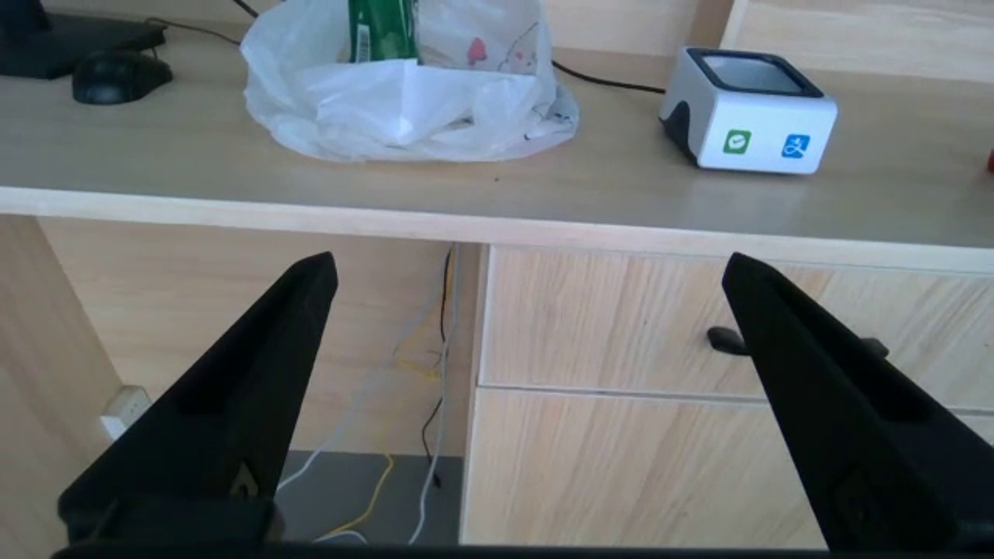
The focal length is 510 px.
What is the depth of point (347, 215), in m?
0.293
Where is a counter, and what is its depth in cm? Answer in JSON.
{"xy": [311, 177], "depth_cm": 32.3}
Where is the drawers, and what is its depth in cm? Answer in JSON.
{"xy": [623, 336], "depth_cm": 35.8}
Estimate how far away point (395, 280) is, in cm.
87.6
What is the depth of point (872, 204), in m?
0.354
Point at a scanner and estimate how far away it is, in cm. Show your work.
Location: (750, 114)
Endpoints: (662, 105), (836, 120)
Size in the image = √((836 − 662)² + (120 − 105)²) = 175 px
True size ≈ 13.0 cm
Distance from the camera = focal length × true size / size in the image = 510 × 13.0 / 175 = 37.9 cm
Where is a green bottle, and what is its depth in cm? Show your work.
Location: (381, 28)
Endpoints: (350, 31), (414, 29)
Size in the image = √((414 − 350)² + (31 − 29)²) = 64 px
True size ≈ 5.5 cm
Distance from the camera = focal length × true size / size in the image = 510 × 5.5 / 64 = 43.8 cm
